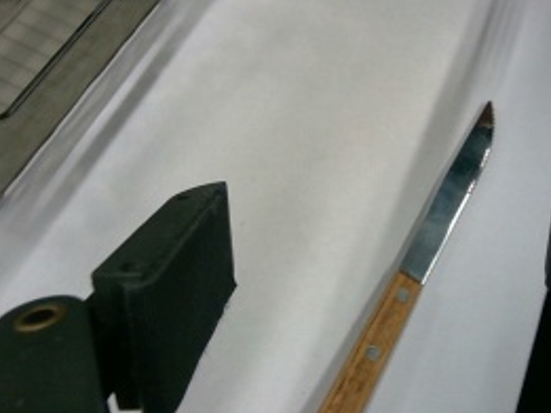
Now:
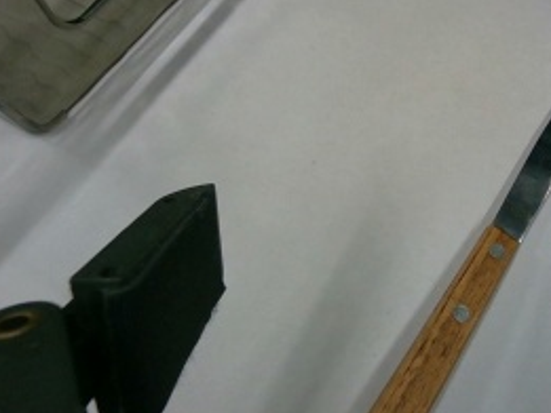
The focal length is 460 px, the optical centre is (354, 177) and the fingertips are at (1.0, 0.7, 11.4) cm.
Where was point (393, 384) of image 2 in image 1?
out of view
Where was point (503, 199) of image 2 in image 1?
[409, 245]
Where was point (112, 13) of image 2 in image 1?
[44, 92]
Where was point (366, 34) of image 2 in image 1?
[285, 94]
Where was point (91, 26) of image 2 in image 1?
[23, 109]
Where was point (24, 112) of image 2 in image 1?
out of view
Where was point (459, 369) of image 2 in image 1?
[372, 402]
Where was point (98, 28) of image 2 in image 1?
[30, 108]
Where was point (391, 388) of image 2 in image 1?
out of view
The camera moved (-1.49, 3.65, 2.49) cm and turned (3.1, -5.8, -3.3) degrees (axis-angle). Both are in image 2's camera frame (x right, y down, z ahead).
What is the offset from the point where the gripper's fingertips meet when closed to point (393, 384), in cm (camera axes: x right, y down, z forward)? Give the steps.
In image 1: out of view, so can't triangulate
Estimated depth ≈ 14.8 cm
Right of the camera = (x − centre x) × depth ÷ focal length = (393 − 354) × 14.8 ÷ 460 = 1.3 cm
Down from the camera = (y − centre y) × depth ÷ focal length = (384 − 177) × 14.8 ÷ 460 = 6.7 cm
Offset = (right, down, depth) − fingertips = (1.3, 6.7, 14.8) − (1.0, 0.7, 11.4) = (0.3, 6.0, 3.4) cm
Between the fingers? no
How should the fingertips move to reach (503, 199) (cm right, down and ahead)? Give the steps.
In image 1: (409, 245)
Lens distortion: small
Corrected for the turn = (409, 245) rotated by (-3.1, 5.8, 3.3) degrees = (453, 277)
Shift in y = 277 − 199 = 78 px
Pixels from centre = 277 − 177 = 100 px
Depth = (focal length × move down − pixels from centre × move ahead) ÷ shift = (460 × 3.65 − 100 × 2.49) ÷ 78 = (1679 − 249) ÷ 78 = 1430 ÷ 78 = 18.3 cm
Right of the camera = (x − centre x) × depth ÷ focal length = (503 − 354) × 18.3 ÷ 460 = 5.9 cm
Down from the camera = (y − centre y) × depth ÷ focal length = (199 − 177) × 18.3 ÷ 460 = 0.9 cm
Offset = (right, down, depth) − fingertips = (5.9, 0.9, 18.3) − (1.0, 0.7, 11.4) = (4.9, 0.2, 6.9) cm
Between the fingers? no
